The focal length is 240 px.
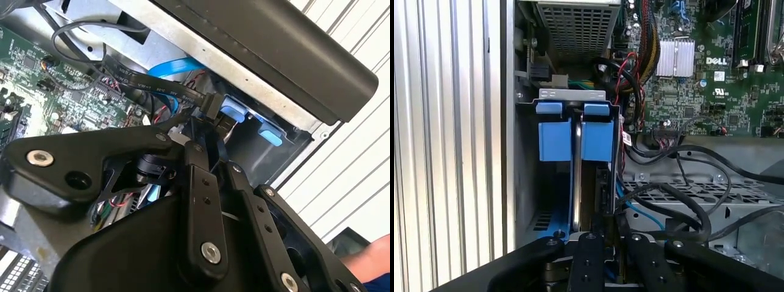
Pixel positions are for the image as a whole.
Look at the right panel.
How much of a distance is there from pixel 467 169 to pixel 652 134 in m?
0.241

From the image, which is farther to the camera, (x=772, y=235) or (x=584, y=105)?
(x=772, y=235)

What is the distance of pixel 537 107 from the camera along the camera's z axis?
0.154 meters

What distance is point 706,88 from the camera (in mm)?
301

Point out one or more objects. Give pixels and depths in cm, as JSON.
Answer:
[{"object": "disk", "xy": [598, 130], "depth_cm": 16.3}]

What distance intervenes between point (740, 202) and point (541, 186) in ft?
0.673

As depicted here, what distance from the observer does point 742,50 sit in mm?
284

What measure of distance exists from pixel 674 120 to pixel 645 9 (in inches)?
5.37

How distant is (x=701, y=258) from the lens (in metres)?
0.093

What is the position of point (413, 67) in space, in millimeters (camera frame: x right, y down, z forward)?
(-218, -102, 297)

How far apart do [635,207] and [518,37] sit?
0.543 feet

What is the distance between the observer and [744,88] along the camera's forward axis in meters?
0.303

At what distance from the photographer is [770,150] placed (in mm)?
325

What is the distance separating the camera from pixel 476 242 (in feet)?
1.044

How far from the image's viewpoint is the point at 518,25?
15.5 cm

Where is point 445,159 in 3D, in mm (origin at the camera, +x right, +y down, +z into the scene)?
(-184, 14, 309)

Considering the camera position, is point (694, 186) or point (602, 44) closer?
point (602, 44)

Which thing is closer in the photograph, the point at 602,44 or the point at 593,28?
the point at 593,28
